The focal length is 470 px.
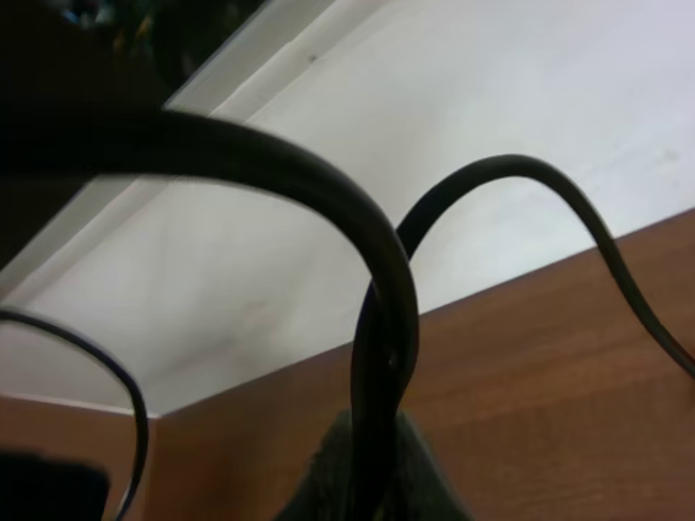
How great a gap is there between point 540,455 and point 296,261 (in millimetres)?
317

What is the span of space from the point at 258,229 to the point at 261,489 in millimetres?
447

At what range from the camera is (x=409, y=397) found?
58.8 cm

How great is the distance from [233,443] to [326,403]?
214mm

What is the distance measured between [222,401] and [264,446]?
15.9cm

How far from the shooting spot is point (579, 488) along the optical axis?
0.421 meters

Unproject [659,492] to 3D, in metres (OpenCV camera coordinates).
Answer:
(0.265, 0.197, 0.379)

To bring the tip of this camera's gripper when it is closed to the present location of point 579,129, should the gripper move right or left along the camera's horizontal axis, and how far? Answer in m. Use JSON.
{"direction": "right", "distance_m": 0.174}

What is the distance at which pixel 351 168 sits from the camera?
384mm

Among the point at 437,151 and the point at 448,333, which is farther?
the point at 448,333

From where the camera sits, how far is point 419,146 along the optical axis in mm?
364

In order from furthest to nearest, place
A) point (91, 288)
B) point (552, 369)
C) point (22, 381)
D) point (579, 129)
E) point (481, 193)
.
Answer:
point (22, 381) > point (91, 288) > point (552, 369) > point (481, 193) > point (579, 129)

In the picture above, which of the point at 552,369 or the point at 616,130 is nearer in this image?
the point at 616,130

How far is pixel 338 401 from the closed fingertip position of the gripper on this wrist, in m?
0.594

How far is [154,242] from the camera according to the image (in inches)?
18.40

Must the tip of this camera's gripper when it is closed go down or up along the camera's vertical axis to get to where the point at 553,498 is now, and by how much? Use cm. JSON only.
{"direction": "down", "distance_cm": 19.2}

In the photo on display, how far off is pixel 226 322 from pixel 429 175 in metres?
0.353

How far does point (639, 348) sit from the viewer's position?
431 millimetres

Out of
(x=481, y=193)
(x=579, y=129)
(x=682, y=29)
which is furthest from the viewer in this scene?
(x=481, y=193)

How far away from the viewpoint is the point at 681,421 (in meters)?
0.387

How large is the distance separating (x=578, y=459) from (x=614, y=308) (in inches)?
5.99

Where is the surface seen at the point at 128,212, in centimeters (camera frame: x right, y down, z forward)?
(-19.7, -4.4, 43.6)

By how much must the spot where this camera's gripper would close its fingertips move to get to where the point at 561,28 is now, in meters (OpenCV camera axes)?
(0.126, -0.179, 0.187)

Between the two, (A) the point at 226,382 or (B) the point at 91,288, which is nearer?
(B) the point at 91,288

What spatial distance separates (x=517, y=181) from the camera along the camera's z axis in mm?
402

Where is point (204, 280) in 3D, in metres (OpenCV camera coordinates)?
(-0.156, 0.021, 0.528)

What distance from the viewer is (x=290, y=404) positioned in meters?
0.730
